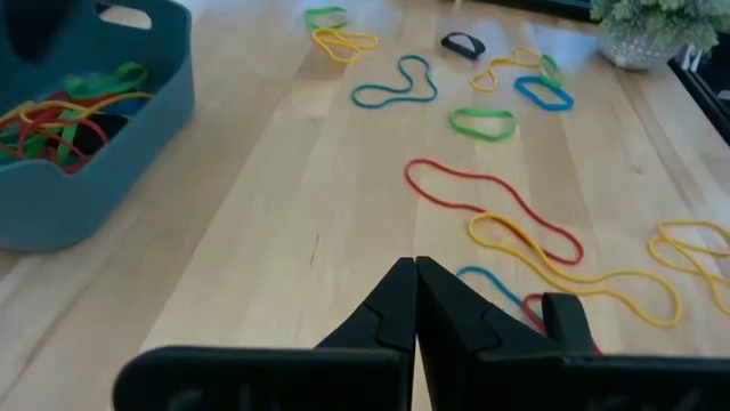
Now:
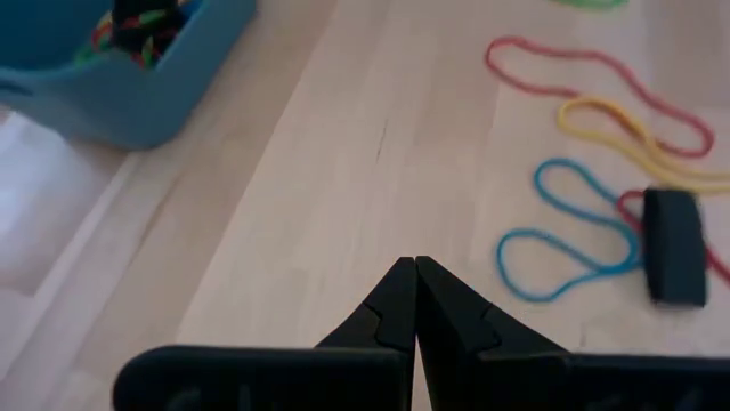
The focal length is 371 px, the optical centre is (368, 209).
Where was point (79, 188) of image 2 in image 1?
out of view
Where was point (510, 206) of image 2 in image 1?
hidden
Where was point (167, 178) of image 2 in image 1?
[72, 286]
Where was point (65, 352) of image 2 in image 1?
out of view
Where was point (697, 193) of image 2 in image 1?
[577, 295]
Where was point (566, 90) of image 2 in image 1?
[472, 206]
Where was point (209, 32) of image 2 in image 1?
[143, 136]
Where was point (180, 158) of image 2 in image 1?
[93, 262]
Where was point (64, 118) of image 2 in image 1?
out of view
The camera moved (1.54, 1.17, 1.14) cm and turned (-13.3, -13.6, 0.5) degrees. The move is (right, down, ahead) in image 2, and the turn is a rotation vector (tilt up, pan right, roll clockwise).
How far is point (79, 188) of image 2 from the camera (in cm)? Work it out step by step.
Match in image 1: out of view, so can't triangulate
Depth by eye ≈ 24.3 cm
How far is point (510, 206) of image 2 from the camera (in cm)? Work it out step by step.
Match in image 1: hidden, so can't triangulate
Depth by eye ≈ 21.3 cm
